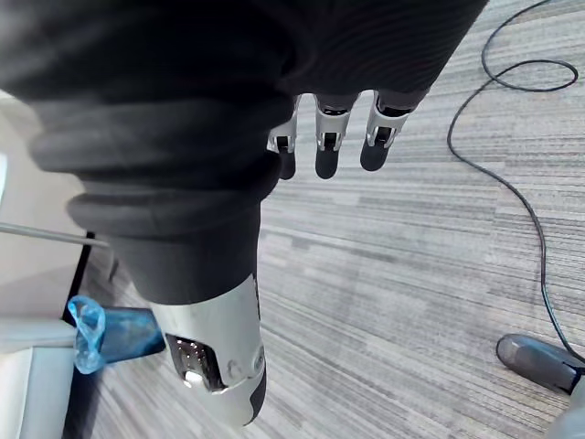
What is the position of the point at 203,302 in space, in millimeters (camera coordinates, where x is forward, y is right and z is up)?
(72, -22, -19)

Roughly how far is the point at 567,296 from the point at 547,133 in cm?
30.5

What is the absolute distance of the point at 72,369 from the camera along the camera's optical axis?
4.252ft

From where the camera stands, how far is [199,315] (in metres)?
0.073

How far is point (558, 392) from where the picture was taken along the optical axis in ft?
1.417

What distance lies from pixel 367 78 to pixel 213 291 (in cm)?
7.2

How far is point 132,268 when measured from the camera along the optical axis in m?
0.067

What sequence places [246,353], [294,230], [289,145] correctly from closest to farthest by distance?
1. [246,353]
2. [289,145]
3. [294,230]

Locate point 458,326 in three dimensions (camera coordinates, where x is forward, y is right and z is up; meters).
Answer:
(0.538, 0.336, -0.190)

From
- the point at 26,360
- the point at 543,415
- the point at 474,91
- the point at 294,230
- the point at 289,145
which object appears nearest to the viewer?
the point at 289,145

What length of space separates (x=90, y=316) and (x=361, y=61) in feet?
4.095

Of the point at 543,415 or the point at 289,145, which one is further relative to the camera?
the point at 543,415

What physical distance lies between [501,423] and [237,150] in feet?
2.169

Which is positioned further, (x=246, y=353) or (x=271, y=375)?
(x=271, y=375)

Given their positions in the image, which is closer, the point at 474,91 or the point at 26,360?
the point at 474,91

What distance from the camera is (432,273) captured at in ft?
1.915

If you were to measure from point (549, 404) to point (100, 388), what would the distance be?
5.482 ft

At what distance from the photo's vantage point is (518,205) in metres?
0.527

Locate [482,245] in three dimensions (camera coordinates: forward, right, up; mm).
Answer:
(546, 387, -33)

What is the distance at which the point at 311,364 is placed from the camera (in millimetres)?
696

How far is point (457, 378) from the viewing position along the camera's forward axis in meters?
0.519

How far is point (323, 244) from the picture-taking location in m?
0.755

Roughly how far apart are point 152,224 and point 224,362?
48 millimetres
